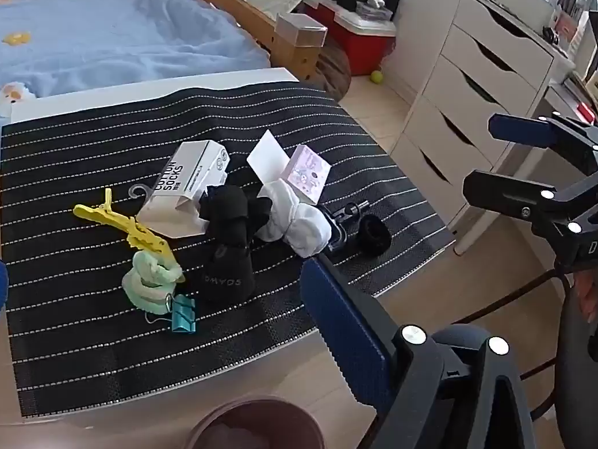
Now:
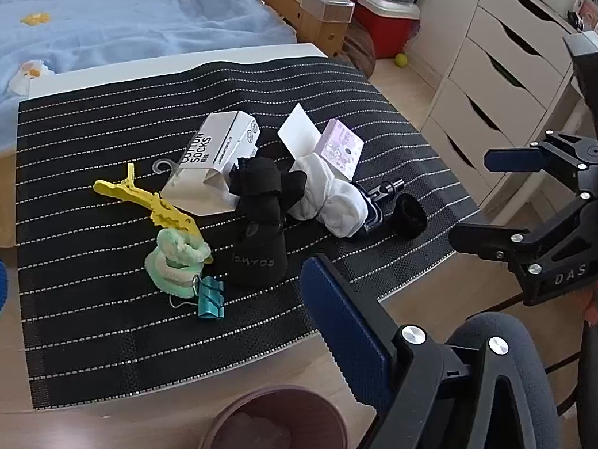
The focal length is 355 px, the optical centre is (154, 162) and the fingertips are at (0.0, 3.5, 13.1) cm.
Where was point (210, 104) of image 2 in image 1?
[184, 130]
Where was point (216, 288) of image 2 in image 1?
[188, 305]
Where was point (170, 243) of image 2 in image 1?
[145, 265]
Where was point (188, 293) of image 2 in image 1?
[162, 310]
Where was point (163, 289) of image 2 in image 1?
[139, 306]
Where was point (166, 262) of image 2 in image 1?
[141, 282]
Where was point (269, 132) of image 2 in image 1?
[239, 157]
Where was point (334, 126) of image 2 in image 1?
[302, 151]
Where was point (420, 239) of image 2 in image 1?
[383, 257]
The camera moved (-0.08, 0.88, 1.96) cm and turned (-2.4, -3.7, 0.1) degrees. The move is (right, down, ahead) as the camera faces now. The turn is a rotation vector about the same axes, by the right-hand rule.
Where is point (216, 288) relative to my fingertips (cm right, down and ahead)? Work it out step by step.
Same point in image 1: (188, 305)
Lens distortion: small
With the camera's turn undone = (188, 305) rotated by (2.4, 3.7, -0.1) degrees = (211, 289)
Shift in x = 211 - 216 = -5 px, too small to triangulate
Estimated depth ≈ 21.0 cm
Right of the camera ≈ 3.9 cm
Down from the camera ≈ 7.9 cm
Offset = (right, down, depth) - fingertips = (3.9, 7.9, 21.0) - (0.0, 3.5, 13.1) = (3.9, 4.4, 7.9) cm
Would the fingertips close on that exact spot? no
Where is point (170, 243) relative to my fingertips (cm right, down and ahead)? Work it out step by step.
Same point in image 1: (145, 265)
Lens distortion: small
With the camera's turn undone = (145, 265) rotated by (2.4, 3.7, -0.1) degrees = (168, 249)
Shift in y = 249 - 243 = 6 px, too small to triangulate
Estimated depth ≈ 20.4 cm
Right of the camera = (x - centre x) * depth / focal length = (170 - 154) * 20.4 / 355 = 0.9 cm
Down from the camera = (y - centre y) * depth / focal length = (243 - 162) * 20.4 / 355 = 4.7 cm
Offset = (right, down, depth) - fingertips = (0.9, 4.7, 20.4) - (0.0, 3.5, 13.1) = (0.9, 1.2, 7.3) cm
Would the fingertips close on that exact spot? no
